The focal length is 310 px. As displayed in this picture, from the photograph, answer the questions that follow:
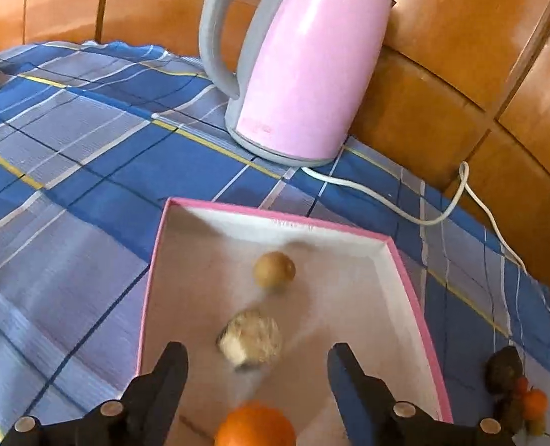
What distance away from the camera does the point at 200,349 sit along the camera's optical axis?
16.4 cm

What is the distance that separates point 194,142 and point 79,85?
0.238m

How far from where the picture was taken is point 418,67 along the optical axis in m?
0.386

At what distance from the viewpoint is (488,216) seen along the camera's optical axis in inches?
15.91

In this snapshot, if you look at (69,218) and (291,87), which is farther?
(291,87)

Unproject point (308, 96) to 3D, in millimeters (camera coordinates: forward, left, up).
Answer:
(286, -34, 125)

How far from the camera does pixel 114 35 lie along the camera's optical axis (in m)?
0.518

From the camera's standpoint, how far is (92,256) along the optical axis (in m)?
0.185

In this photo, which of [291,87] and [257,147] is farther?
[257,147]

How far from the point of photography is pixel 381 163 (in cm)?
42.8

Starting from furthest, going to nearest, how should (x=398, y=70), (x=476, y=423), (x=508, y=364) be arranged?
1. (x=398, y=70)
2. (x=508, y=364)
3. (x=476, y=423)

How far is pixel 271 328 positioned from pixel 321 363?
4.9cm

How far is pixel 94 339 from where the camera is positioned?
14.6 centimetres

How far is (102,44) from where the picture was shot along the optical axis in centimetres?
51.8

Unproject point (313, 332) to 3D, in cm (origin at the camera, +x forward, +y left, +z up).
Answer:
(19.8, -2.7, -7.3)

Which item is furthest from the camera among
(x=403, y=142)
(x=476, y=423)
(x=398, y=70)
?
(x=403, y=142)

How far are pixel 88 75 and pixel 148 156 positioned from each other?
10.67 inches

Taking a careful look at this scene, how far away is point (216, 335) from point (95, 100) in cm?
34.8

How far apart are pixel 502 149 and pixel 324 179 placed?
1.075 ft

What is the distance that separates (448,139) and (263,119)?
310mm

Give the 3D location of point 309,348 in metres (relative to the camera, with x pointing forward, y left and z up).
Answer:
(0.188, -0.024, -0.081)

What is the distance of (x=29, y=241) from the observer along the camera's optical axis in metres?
0.173

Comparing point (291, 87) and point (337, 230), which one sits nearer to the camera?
point (337, 230)
